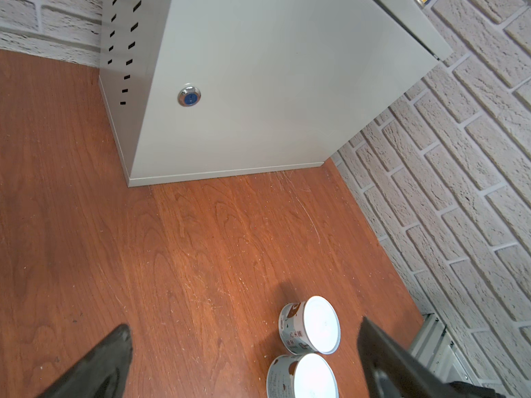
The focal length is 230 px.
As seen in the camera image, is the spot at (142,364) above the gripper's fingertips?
no

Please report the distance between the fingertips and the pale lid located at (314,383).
0.287 meters

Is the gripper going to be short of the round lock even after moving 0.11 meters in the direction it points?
yes

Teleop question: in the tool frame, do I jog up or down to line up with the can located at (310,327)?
down

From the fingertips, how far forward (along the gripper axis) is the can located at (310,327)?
0.164 meters

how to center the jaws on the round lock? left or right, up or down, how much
left: 0.060 meters and up: 0.070 meters

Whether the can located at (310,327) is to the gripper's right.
yes

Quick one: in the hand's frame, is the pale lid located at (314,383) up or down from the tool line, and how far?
down: 0.249 meters

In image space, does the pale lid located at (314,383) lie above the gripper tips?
no

